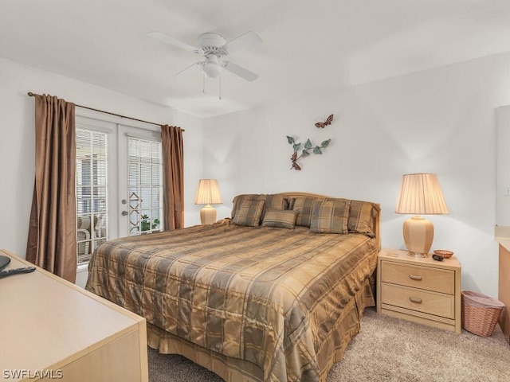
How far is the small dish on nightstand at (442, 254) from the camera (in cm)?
248.4
